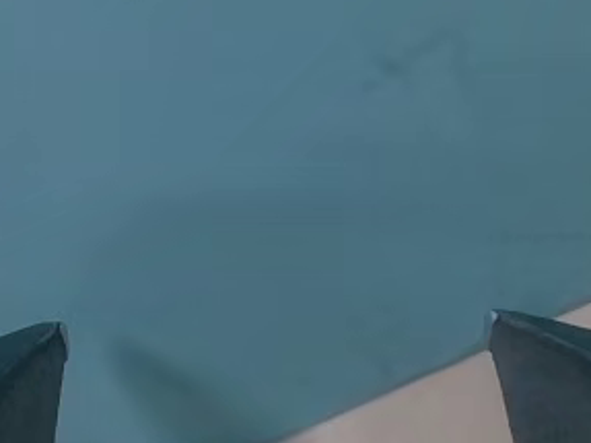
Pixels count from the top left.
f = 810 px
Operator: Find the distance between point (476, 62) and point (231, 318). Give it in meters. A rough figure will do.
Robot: 0.05 m.
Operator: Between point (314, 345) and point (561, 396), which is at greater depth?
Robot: Point (314, 345).
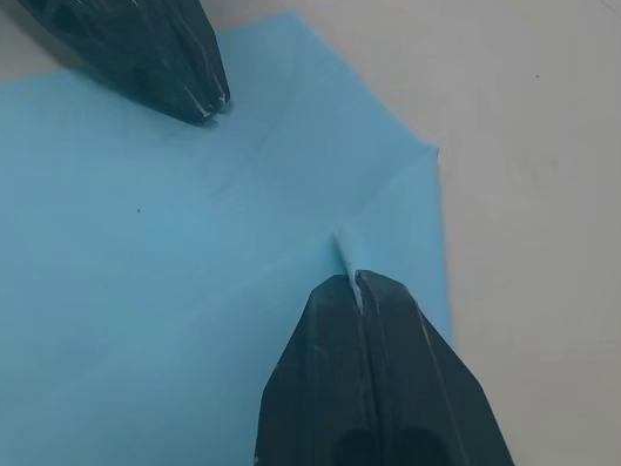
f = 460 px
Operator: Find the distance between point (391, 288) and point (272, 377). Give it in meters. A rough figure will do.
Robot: 0.03 m.
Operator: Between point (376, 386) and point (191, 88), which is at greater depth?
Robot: Point (191, 88).
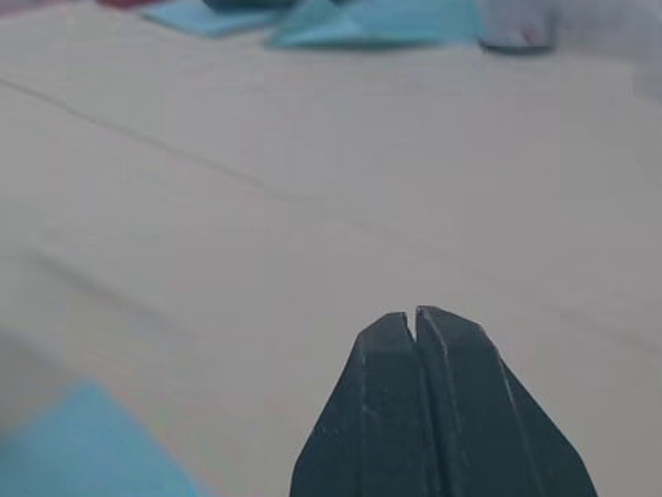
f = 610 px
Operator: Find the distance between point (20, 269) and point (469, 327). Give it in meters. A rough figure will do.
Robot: 0.26 m.
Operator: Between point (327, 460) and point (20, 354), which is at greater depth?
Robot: Point (20, 354).
